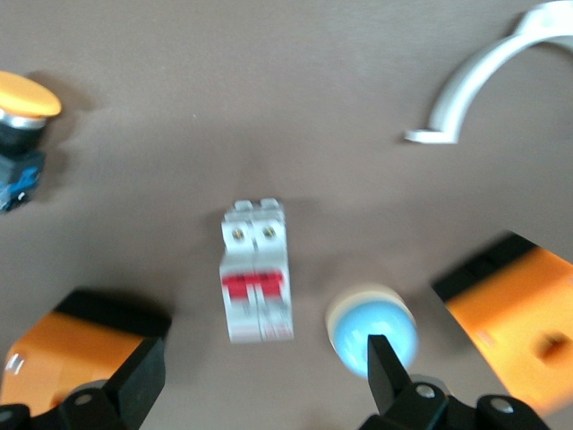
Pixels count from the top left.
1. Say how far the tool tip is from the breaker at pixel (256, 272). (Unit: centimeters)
3.5 centimeters
